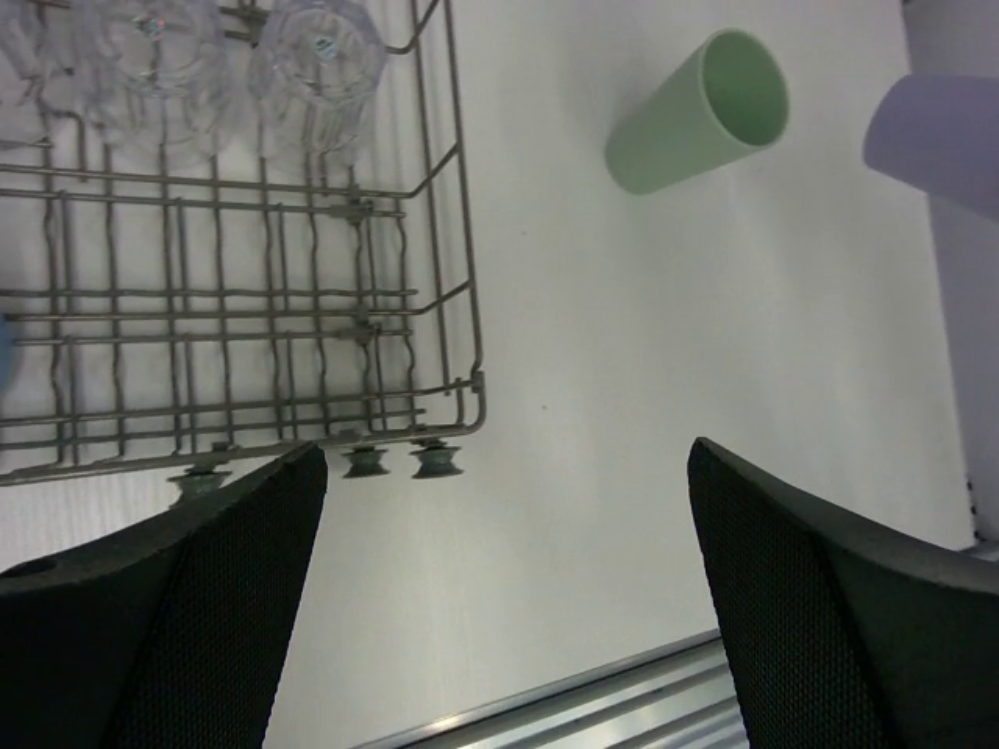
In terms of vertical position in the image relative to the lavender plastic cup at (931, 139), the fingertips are further down.
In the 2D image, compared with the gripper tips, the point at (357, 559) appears lower.
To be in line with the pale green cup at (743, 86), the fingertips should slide 18.0 centimetres to the right.
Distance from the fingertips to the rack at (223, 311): 29.2 centimetres.
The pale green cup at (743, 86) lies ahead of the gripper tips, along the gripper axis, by 38.0 centimetres.
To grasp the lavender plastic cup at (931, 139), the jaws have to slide right.
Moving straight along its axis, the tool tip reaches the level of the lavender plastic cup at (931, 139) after 26.9 centimetres.
